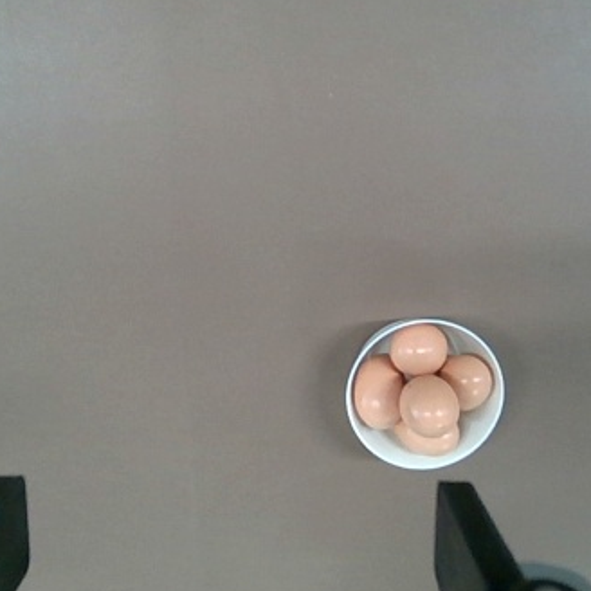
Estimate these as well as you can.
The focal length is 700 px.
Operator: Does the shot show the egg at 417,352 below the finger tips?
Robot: no
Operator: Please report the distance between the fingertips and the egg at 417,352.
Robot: approximately 14 in
